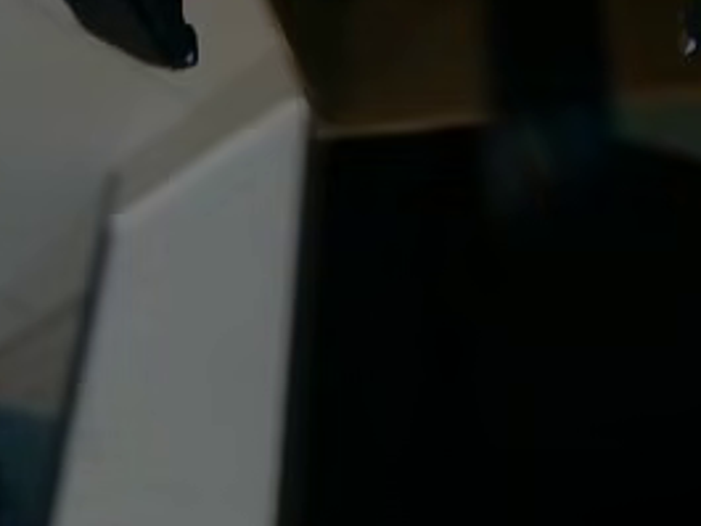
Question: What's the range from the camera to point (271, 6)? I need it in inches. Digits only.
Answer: 29.6

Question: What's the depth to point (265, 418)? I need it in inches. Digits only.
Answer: 31.5

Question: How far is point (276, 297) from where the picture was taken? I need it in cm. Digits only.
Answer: 85.1

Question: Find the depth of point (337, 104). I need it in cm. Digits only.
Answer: 85.8

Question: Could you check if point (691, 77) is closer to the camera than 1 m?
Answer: Yes.

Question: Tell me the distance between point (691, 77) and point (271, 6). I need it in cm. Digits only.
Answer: 31.9

